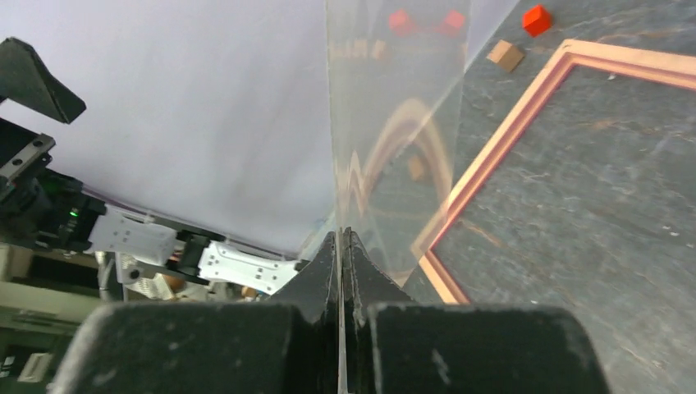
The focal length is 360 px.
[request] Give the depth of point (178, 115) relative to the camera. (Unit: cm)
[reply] 64.0 cm
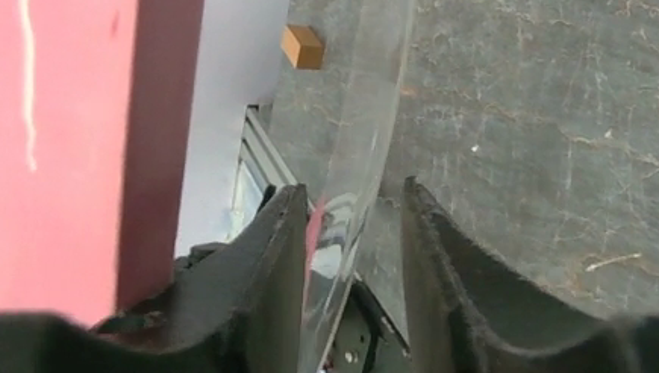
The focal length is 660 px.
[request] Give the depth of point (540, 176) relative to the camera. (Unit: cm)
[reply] 34.3 cm
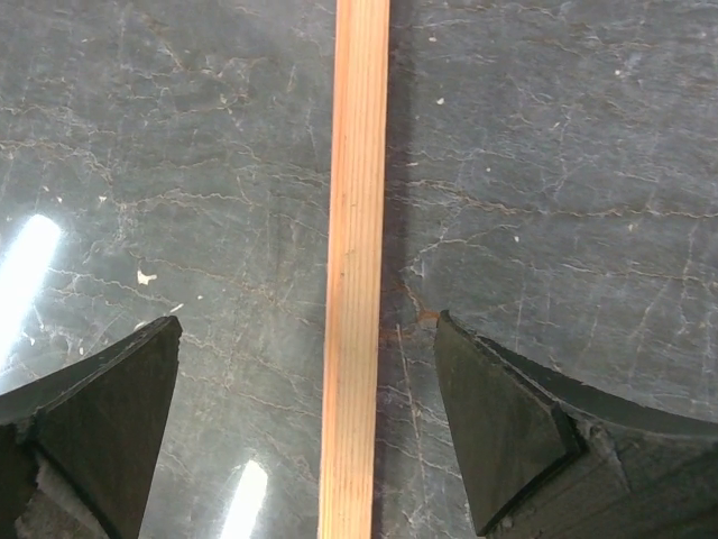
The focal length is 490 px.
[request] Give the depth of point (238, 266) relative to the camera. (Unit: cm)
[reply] 21.4 cm
